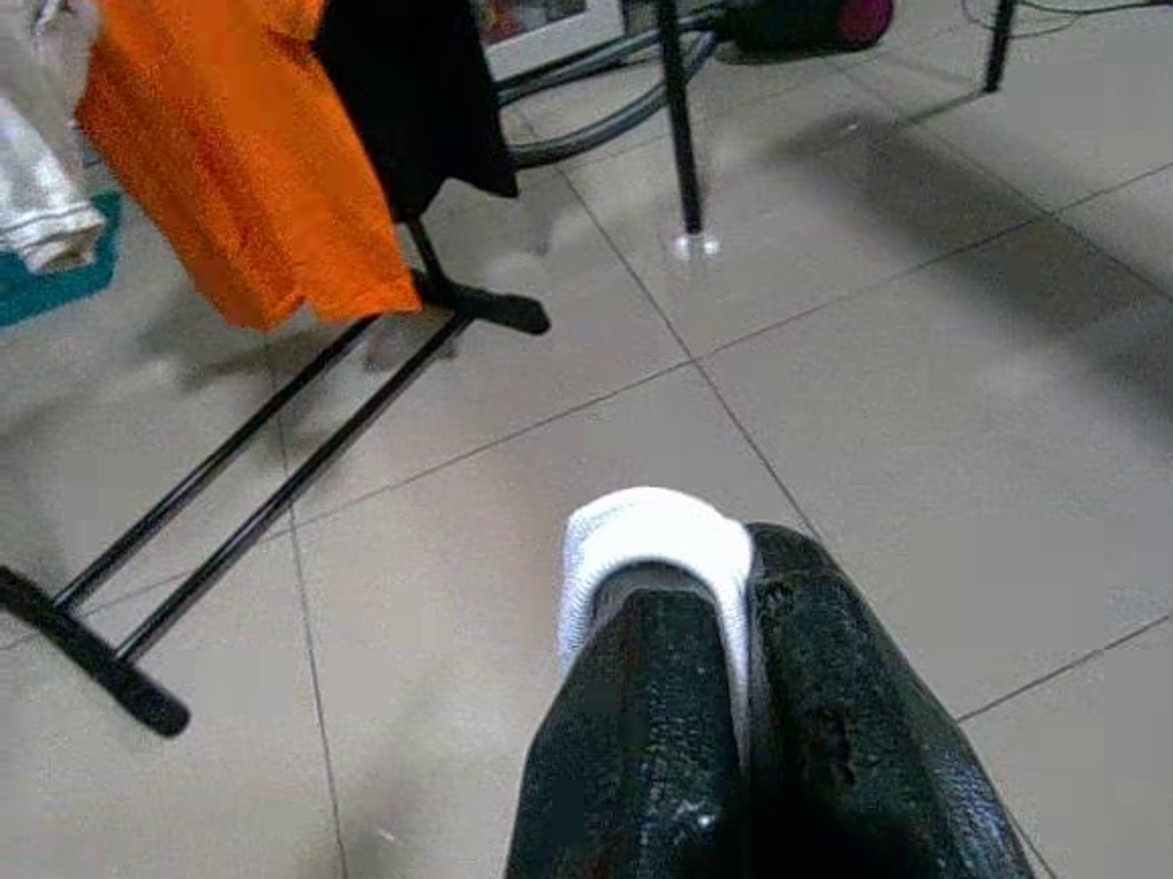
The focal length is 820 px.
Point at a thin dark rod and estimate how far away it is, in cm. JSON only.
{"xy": [246, 536], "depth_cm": 97.7}
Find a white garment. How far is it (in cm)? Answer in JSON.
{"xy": [51, 224], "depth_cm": 58.7}
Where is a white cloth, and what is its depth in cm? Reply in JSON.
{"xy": [638, 526], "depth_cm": 8.1}
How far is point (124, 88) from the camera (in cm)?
78.9
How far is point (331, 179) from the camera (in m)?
0.839
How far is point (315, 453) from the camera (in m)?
1.038
